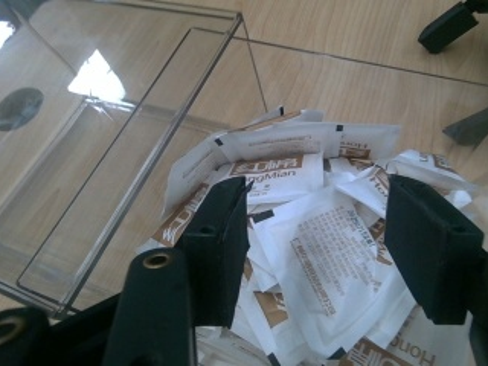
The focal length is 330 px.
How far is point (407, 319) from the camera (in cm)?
14.3
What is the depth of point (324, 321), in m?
0.134
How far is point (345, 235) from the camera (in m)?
0.149
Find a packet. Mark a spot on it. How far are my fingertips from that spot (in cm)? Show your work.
Where the fingertips would meet: pixel (312, 205), depth ≈ 11.4 cm
Packet: pixel (321, 247), depth ≈ 14.5 cm
Ahead = object depth - fingertip depth = 14.5 - 11.4 = 3.1 cm
Right of the fingertips ≈ 0.7 cm
Down from the fingertips ≈ 2.1 cm
Total distance = √(ahead² + right² + down²) = √(3.1² + 0.7² + 2.1²) = 3.8 cm
